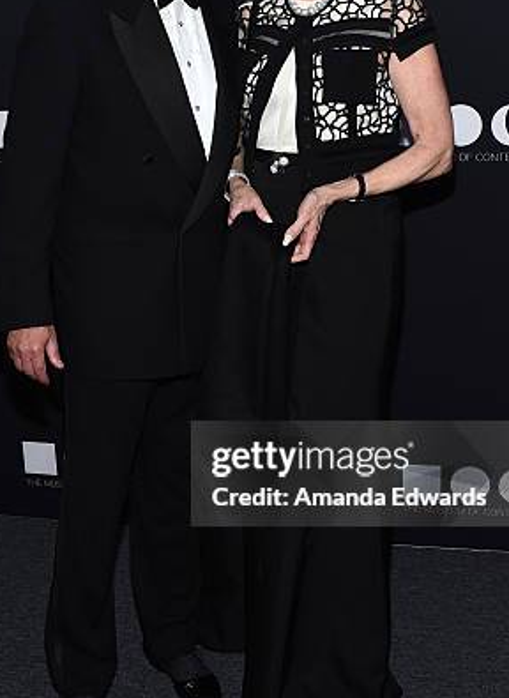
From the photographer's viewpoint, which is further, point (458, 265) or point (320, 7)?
point (458, 265)

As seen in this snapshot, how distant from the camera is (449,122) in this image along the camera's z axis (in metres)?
2.68

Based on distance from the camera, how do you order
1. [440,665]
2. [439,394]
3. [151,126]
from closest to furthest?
1. [151,126]
2. [440,665]
3. [439,394]

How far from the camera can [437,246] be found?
3859mm

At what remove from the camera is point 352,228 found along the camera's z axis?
268 cm

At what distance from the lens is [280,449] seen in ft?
9.32

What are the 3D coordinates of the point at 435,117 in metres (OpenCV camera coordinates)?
(0.40, -0.51, 2.66)

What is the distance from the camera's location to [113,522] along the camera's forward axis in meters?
2.85

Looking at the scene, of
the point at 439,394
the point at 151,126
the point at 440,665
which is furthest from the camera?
the point at 439,394

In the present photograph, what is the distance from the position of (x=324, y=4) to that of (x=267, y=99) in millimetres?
246

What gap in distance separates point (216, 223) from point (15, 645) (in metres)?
1.40

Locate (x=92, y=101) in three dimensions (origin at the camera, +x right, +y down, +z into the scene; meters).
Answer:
(-0.36, -0.54, 2.63)

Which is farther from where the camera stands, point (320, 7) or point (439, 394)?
point (439, 394)

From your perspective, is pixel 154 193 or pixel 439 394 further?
pixel 439 394

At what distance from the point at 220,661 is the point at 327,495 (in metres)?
0.76

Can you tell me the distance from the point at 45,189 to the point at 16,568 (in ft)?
5.70

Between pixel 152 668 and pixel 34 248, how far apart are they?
1265mm

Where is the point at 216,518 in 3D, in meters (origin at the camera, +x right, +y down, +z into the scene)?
(-0.10, 0.43, 3.07)

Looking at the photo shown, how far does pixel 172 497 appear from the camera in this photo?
3050 millimetres

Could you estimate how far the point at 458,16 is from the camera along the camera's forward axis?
367cm

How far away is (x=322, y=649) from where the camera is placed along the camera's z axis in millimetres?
2903

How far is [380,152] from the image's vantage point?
2.71 metres

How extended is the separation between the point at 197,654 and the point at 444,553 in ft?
3.82
